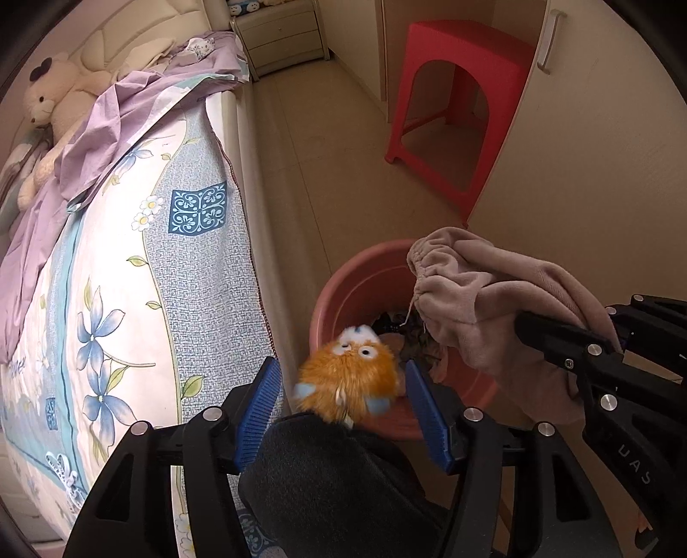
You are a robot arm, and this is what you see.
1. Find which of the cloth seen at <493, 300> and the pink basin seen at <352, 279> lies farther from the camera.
The pink basin
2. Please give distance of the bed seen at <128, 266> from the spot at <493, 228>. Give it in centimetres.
62 cm
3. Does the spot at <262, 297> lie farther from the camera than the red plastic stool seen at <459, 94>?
No
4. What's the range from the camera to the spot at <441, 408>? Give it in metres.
0.08 m
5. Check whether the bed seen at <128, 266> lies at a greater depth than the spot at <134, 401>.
Yes
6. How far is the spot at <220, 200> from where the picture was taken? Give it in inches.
13 in
